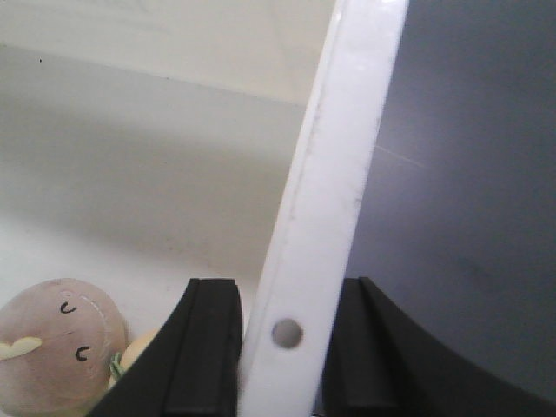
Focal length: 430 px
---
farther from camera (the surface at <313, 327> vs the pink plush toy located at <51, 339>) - the pink plush toy located at <51, 339>
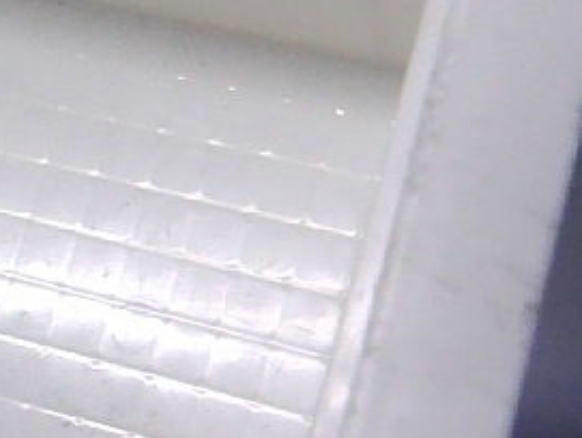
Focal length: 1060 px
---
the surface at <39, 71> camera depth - 34.0 cm
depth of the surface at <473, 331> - 8.7 cm
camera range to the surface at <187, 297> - 31.9 cm
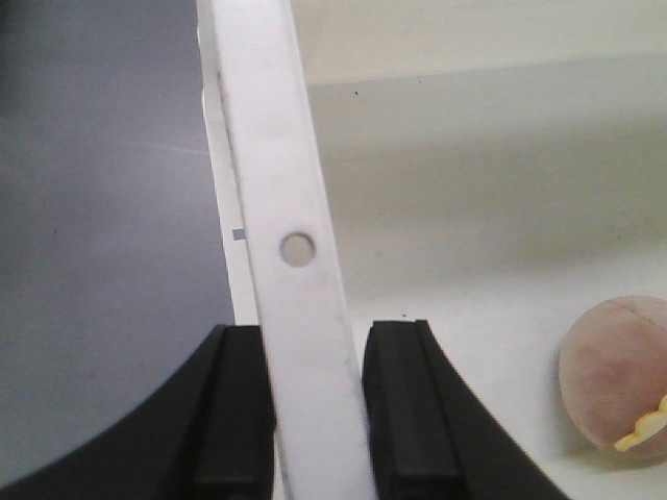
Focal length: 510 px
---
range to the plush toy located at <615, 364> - 26.7 cm
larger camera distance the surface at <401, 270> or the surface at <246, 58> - the surface at <401, 270>
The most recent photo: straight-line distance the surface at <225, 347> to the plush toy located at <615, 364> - 24.4 cm
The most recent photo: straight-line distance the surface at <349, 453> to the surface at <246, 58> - 7.3 cm
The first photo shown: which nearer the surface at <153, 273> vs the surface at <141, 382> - the surface at <141, 382>
